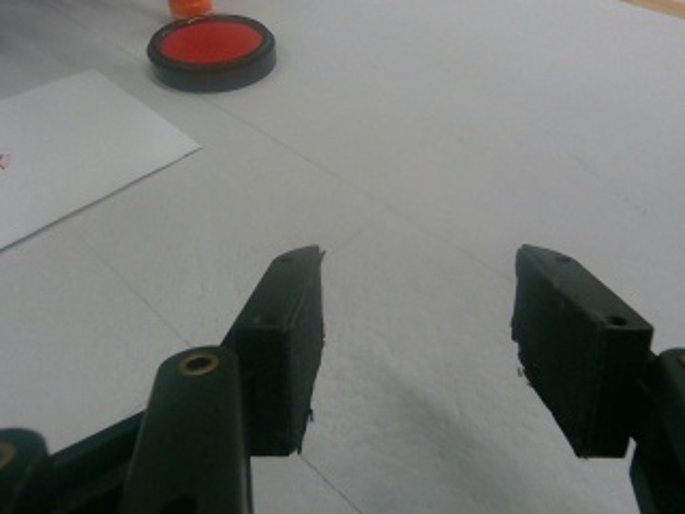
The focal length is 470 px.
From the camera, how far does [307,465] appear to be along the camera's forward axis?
0.125m

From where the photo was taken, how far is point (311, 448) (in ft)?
0.420

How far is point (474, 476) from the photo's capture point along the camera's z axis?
0.121m

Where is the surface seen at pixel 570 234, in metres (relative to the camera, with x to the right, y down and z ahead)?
(0.091, -0.009, 0.178)

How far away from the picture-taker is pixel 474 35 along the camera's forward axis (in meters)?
0.296

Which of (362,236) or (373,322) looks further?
(362,236)

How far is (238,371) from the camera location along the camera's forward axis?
67 mm

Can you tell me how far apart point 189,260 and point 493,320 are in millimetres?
110

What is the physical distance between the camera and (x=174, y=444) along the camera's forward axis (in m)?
0.054

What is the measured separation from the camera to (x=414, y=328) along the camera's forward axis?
152 millimetres

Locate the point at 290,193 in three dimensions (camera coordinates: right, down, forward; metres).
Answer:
(-0.021, -0.026, 0.197)

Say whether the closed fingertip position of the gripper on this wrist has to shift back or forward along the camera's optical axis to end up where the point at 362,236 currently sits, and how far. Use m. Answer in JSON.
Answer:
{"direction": "forward", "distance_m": 0.068}

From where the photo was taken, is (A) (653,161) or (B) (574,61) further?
(B) (574,61)

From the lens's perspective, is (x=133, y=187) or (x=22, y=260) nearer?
(x=22, y=260)

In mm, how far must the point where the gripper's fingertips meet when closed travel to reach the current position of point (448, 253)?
66

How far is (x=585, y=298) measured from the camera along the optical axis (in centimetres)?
7.2

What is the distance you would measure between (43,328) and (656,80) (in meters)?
0.321

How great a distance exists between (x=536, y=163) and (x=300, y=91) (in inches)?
5.04

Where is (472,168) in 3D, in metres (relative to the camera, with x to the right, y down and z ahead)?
(0.059, -0.040, 0.206)

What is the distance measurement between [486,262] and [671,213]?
88 mm

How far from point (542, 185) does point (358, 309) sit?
10.4 cm

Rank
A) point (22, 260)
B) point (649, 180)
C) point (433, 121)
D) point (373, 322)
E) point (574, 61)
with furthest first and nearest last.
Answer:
point (574, 61) > point (433, 121) > point (649, 180) > point (22, 260) > point (373, 322)

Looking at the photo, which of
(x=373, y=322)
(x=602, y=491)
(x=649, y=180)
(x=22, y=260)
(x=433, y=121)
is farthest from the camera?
(x=433, y=121)

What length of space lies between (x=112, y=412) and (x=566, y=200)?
18.2 cm

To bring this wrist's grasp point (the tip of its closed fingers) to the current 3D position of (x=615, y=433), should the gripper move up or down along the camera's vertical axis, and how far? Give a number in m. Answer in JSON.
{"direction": "down", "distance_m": 0.021}

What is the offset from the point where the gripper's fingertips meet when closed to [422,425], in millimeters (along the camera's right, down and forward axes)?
(5, 41, 20)

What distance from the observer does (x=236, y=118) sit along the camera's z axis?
0.769 feet
